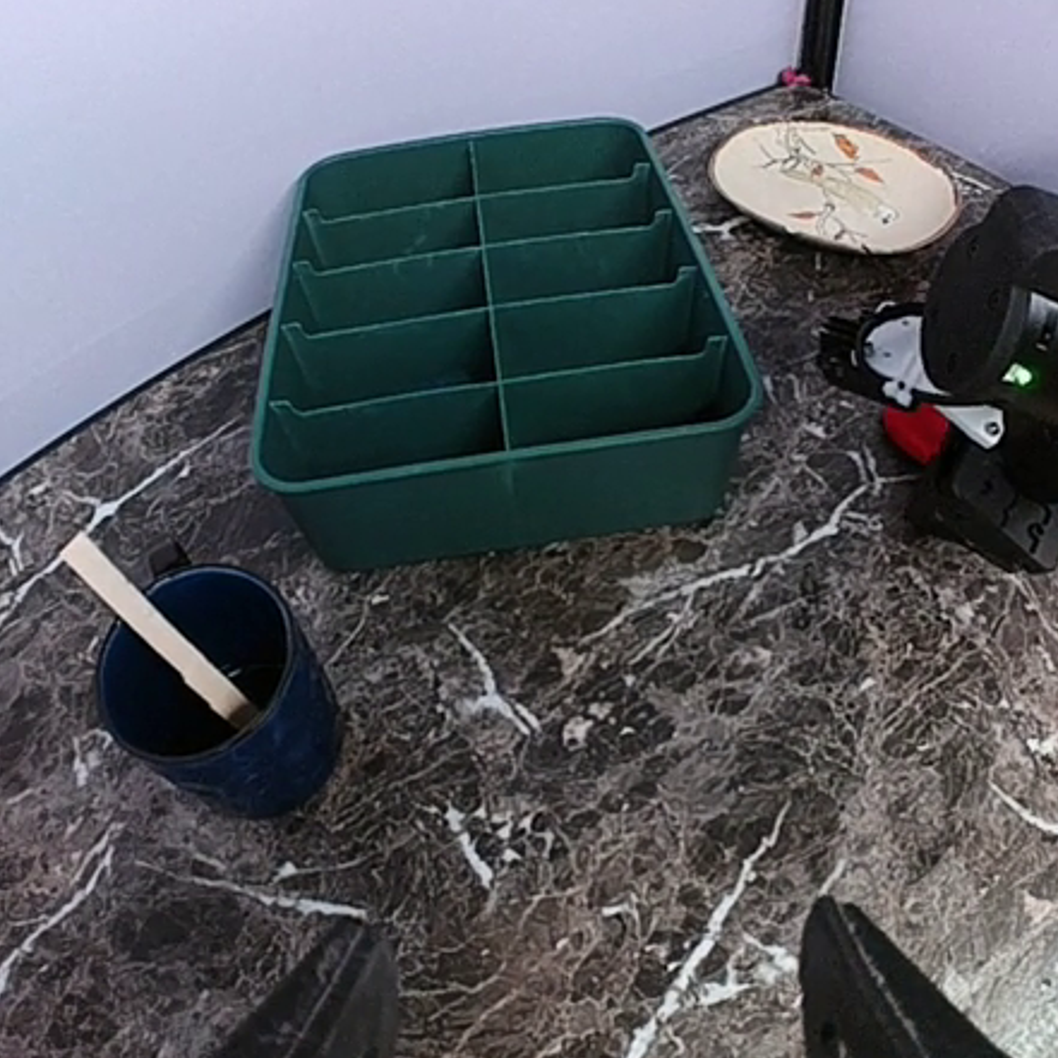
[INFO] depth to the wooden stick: 307 millimeters.
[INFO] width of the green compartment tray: 237 millimeters.
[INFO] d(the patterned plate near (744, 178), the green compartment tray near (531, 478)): 377 millimeters.
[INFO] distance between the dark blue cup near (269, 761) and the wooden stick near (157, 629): 74 millimeters.
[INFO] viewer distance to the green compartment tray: 364 millimeters.
